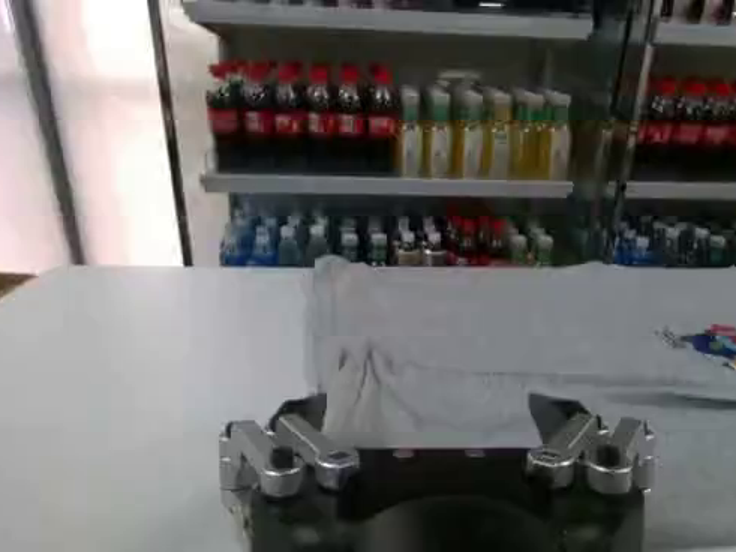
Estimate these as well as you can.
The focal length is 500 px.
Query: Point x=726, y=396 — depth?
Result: The range from the camera to point x=726, y=396 is 0.286 metres.
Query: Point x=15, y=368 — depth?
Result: The range from the camera to point x=15, y=368 is 0.317 metres.
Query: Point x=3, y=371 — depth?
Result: The range from the camera to point x=3, y=371 is 0.314 metres.
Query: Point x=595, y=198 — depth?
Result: The range from the camera to point x=595, y=198 is 1.112 metres.
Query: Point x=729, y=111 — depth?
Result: The range from the camera to point x=729, y=111 is 1.155 metres.
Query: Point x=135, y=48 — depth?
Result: The range from the camera to point x=135, y=48 is 1.614 metres.
